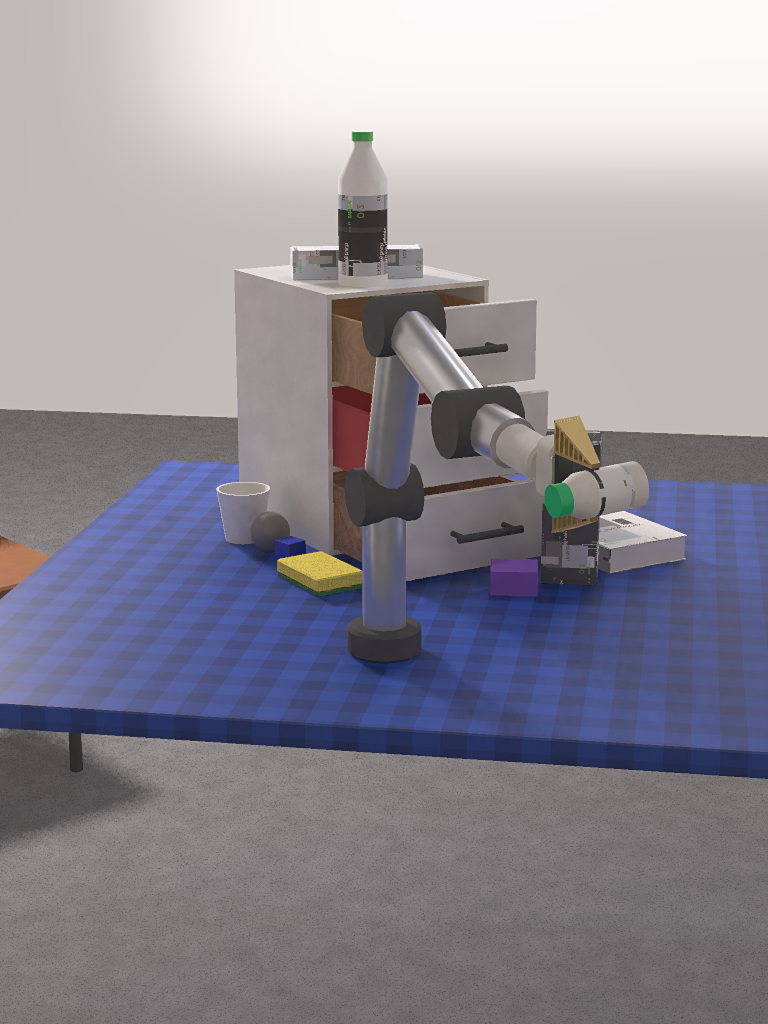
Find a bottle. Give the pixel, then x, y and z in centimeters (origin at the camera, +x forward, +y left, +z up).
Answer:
(362,217), at (249.9, 3.0, 40.7)

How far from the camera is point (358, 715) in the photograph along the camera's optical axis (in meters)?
1.982

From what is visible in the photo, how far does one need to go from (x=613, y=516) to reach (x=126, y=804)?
1591 mm

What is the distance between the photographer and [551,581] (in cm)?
243.0

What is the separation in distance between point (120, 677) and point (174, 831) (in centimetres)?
165.4

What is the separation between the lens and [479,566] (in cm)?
247.3

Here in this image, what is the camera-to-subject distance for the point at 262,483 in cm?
264.6

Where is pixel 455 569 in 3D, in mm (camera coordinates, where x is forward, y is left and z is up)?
(2453, -97, -78)

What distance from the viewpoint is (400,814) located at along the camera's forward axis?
3755 millimetres

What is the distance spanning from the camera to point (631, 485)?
1.629 metres

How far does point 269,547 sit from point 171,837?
128.1cm

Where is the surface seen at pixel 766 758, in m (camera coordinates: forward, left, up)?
(1.883, -0.398, -0.257)

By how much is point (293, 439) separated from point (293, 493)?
0.081 metres

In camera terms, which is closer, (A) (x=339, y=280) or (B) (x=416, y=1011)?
(A) (x=339, y=280)

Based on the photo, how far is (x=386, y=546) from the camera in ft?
6.940

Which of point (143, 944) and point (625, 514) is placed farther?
point (143, 944)

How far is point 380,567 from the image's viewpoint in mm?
2123

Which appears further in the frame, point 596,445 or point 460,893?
point 460,893

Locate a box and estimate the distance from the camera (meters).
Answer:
(514, 577), 2.373 meters
